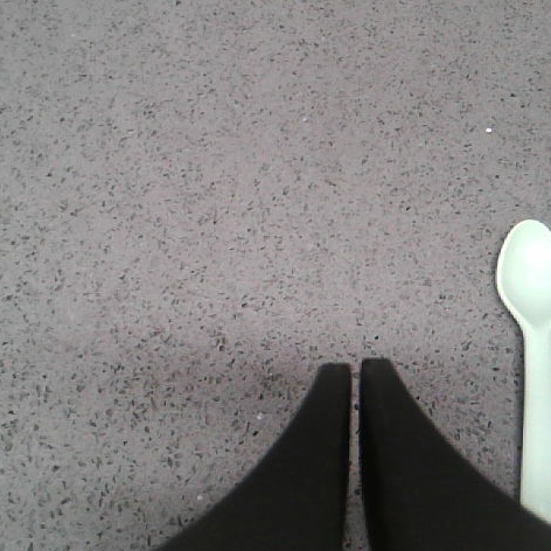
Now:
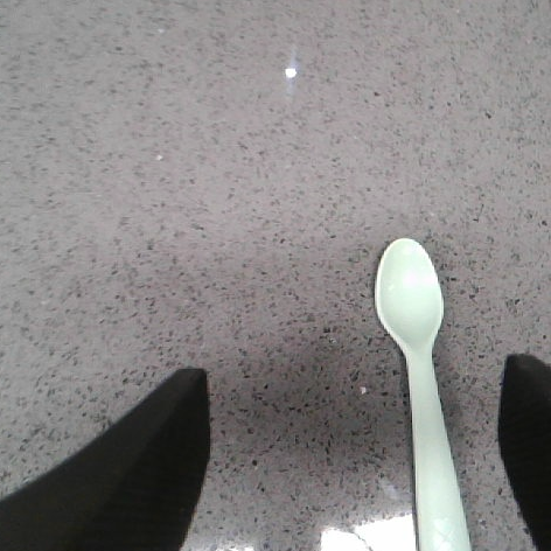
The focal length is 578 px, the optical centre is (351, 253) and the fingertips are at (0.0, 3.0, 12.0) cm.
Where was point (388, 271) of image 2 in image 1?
[513, 248]
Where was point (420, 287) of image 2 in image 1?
[544, 268]
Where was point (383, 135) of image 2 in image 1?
[516, 132]
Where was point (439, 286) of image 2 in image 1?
out of view
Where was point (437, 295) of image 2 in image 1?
out of view
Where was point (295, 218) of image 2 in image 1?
[423, 191]
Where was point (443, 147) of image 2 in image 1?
out of view
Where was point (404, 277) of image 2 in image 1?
[528, 255]
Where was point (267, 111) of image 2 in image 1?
[407, 94]
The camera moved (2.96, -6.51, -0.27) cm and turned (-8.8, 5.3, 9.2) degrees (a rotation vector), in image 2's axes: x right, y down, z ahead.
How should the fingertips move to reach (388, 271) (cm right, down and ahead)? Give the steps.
In image 1: (513, 248)
Lens distortion: small
Corrected for the turn = (513, 248) rotated by (8.8, -5.3, -9.2) degrees = (449, 138)
Shift in y = 138 - 271 = -133 px
Pixels from centre = 138 - 253 = -115 px
Depth = (focal length * move down - pixels from centre * move ahead) / shift = (578 * (-6.51) - (-115) * (-0.27)) / (-133) = (-3762.78 - 31.05) / (-133) = -3793.83 / (-133) = 28.5 cm
Right of the camera = (x - centre x) * depth / focal length = (388 - 351) * 28.5 / 578 = 1.8 cm
Down from the camera = (y - centre y) * depth / focal length = (271 - 253) * 28.5 / 578 = 0.9 cm
Offset = (right, down, depth) - fingertips = (1.8, 0.9, 28.5) - (0.0, 3.0, 12.0) = (1.8, -2.1, 16.5) cm
Would closing now pinch that exact spot? no
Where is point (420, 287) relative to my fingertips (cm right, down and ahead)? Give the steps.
In image 1: (544, 268)
Lens distortion: small
Corrected for the turn = (544, 268) rotated by (8.8, -5.3, -9.2) degrees = (481, 153)
Shift in y = 153 - 287 = -134 px
Pixels from centre = 153 - 253 = -100 px
Depth = (focal length * move down - pixels from centre * move ahead) / shift = (578 * (-6.51) - (-100) * (-0.27)) / (-134) = (-3762.78 - 27) / (-134) = -3789.78 / (-134) = 28.3 cm
Right of the camera = (x - centre x) * depth / focal length = (420 - 351) * 28.3 / 578 = 3.4 cm
Down from the camera = (y - centre y) * depth / focal length = (287 - 253) * 28.3 / 578 = 1.7 cm
Offset = (right, down, depth) - fingertips = (3.4, 1.7, 28.3) - (0.0, 3.0, 12.0) = (3.4, -1.3, 16.3) cm
Would closing now pinch that exact spot? no
